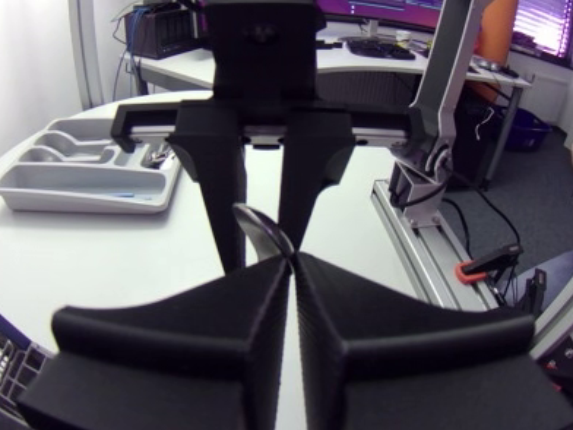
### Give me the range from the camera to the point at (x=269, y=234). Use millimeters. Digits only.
115

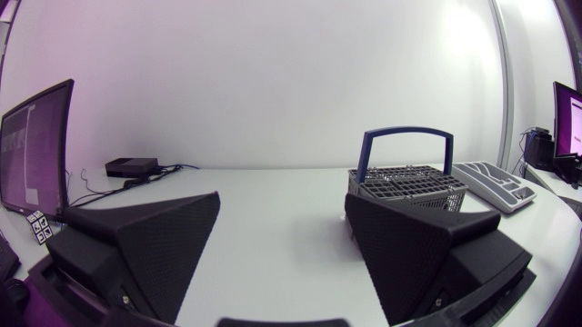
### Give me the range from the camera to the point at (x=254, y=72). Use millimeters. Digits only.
734

